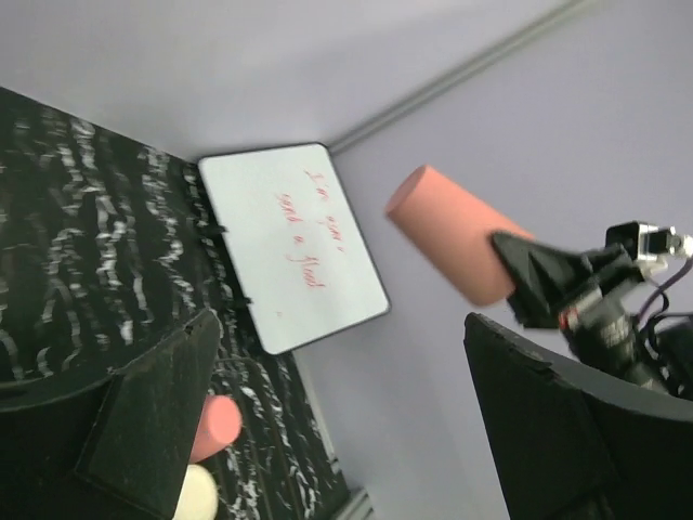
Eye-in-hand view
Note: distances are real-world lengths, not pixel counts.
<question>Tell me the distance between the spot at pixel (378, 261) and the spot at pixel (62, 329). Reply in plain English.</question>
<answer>A straight line from the spot at pixel (378, 261) to the spot at pixel (62, 329) would be 0.61 m long.</answer>
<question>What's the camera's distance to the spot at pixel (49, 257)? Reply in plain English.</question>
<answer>From the lens, the spot at pixel (49, 257) is about 0.50 m away.</answer>
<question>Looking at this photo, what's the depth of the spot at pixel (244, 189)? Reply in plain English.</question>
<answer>The spot at pixel (244, 189) has a depth from the camera of 0.85 m.</answer>
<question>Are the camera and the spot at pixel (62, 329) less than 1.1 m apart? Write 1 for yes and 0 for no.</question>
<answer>1</answer>
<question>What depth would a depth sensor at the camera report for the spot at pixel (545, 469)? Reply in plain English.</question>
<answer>The distance from the camera to the spot at pixel (545, 469) comes out to 0.09 m.</answer>
